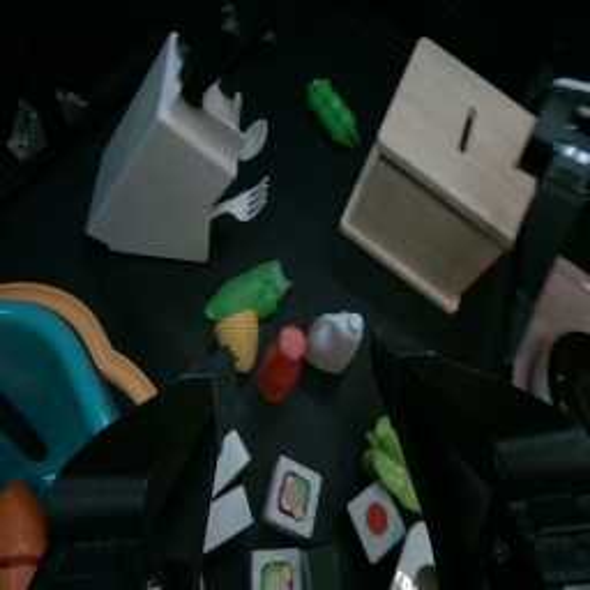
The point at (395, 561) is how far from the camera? Maybe 11.5 in.
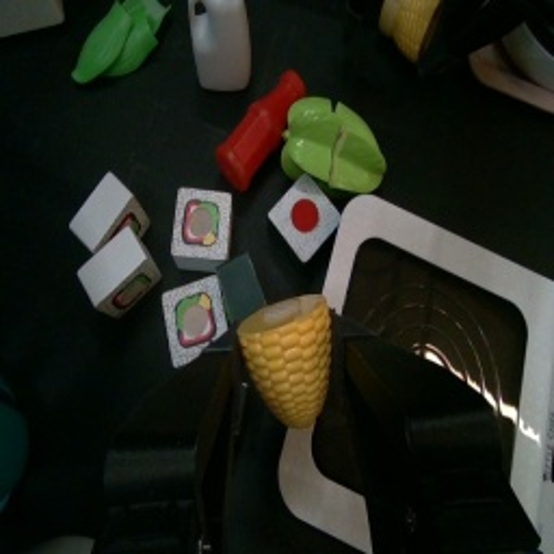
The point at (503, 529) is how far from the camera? Maybe 2.5 in.
